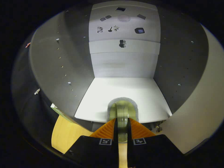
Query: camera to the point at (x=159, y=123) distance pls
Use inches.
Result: 9.1 in.
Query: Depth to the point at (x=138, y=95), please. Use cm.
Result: 28.2 cm.
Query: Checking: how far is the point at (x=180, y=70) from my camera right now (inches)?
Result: 6.3 in.
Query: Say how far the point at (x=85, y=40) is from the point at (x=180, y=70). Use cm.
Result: 39.6 cm.
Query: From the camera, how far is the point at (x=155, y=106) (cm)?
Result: 22.2 cm.
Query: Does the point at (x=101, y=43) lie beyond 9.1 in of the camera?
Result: Yes.
